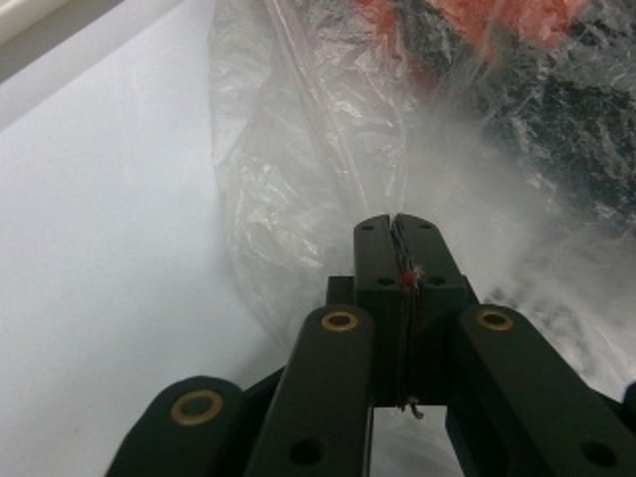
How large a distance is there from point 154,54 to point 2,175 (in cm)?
6.0

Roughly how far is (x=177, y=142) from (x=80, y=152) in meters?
0.030

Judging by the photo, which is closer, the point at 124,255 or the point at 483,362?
the point at 483,362

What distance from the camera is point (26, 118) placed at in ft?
0.477

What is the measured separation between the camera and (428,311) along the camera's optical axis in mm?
79

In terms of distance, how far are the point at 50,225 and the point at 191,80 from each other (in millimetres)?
62

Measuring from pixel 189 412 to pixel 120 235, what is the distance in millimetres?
84

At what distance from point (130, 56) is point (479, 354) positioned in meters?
0.147

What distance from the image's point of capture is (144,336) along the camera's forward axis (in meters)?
0.123

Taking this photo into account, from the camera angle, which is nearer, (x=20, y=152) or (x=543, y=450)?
(x=543, y=450)

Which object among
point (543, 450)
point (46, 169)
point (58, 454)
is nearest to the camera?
point (543, 450)

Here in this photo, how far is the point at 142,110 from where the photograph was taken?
0.469 feet

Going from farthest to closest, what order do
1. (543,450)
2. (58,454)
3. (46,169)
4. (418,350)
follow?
1. (46,169)
2. (58,454)
3. (418,350)
4. (543,450)

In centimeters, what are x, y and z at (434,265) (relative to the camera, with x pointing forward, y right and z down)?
(8.6, 2.4, 0.5)

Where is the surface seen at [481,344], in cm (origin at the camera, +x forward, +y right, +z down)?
(6.5, 2.5, 1.7)

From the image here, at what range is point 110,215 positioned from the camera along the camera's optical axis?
13.2 centimetres

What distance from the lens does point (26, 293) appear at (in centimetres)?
12.6

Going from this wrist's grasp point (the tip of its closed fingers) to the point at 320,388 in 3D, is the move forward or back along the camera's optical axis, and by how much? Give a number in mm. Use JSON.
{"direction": "back", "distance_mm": 52}

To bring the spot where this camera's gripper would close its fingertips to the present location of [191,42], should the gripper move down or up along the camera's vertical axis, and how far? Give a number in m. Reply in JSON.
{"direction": "up", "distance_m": 0.069}

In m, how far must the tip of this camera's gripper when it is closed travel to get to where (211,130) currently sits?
0.070

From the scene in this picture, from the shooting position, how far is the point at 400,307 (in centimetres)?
8.0

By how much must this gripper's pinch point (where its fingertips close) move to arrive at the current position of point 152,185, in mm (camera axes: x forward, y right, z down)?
(25, -69, -18)

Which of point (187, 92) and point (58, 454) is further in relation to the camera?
point (187, 92)

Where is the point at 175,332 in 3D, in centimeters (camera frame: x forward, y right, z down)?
(12.6, -4.0, 2.7)

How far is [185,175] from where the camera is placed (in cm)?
13.8

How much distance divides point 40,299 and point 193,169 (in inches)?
2.20

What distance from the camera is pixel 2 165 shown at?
140 millimetres
